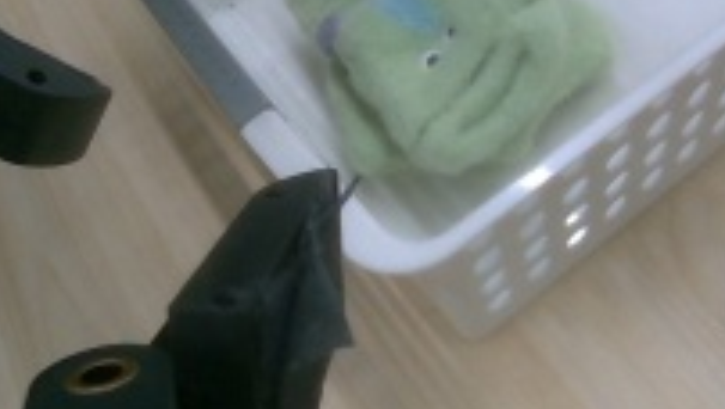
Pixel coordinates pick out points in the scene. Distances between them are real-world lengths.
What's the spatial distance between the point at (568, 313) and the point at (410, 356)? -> ~2.0 inches
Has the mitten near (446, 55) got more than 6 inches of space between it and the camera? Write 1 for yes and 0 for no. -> 1
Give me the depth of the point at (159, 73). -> ~13.4 inches
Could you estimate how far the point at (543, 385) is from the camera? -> ~9.1 inches
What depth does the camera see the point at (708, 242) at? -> ~9.3 inches
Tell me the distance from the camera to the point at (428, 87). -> ~9.5 inches
